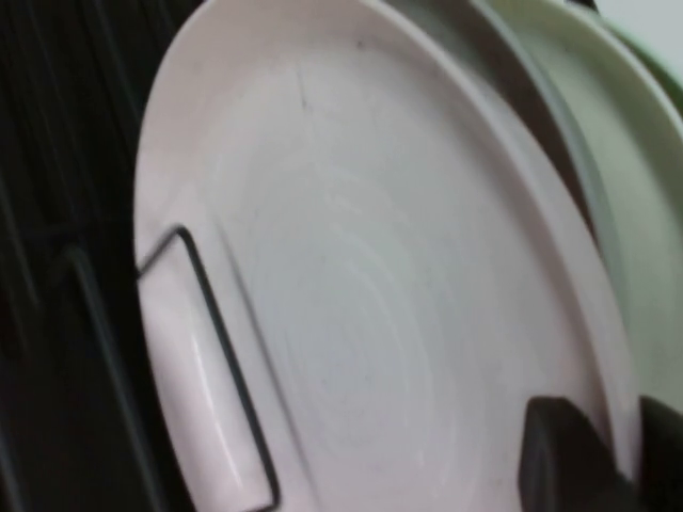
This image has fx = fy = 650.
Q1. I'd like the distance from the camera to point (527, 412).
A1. 11.3 cm

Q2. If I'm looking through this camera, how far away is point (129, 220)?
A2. 27.7 cm

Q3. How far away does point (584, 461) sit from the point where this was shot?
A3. 9.1 cm

